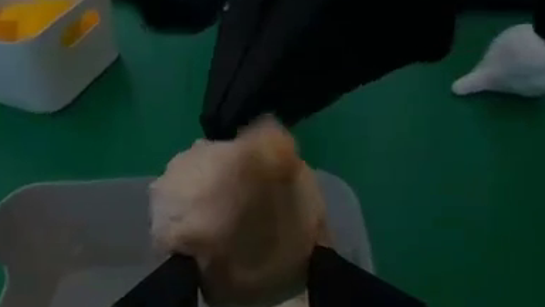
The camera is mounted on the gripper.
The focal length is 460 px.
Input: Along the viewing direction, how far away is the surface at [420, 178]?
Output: roughly 36.2 centimetres
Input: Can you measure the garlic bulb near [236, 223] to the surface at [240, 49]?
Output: roughly 5.0 centimetres
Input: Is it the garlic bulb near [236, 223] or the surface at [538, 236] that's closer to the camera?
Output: the garlic bulb near [236, 223]
